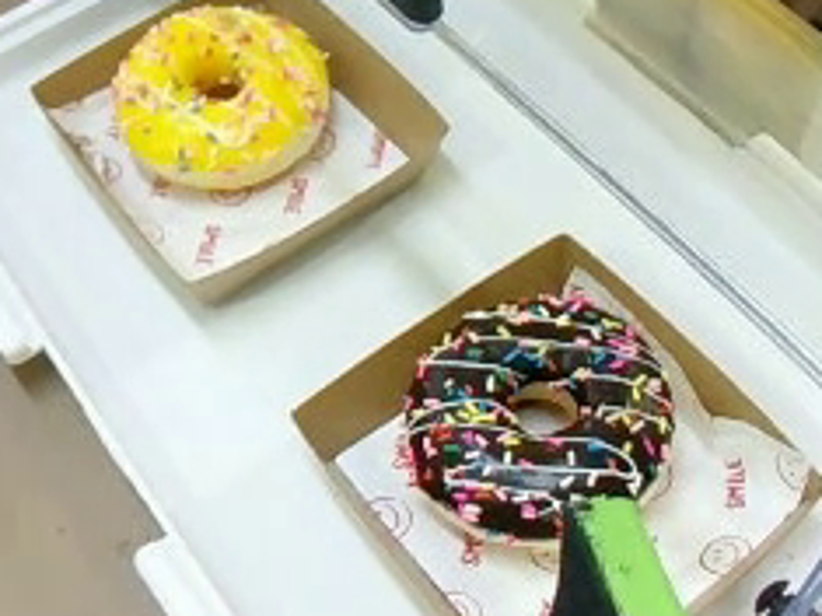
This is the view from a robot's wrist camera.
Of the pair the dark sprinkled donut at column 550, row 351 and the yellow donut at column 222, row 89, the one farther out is the yellow donut.
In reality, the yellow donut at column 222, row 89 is 96 mm wide.
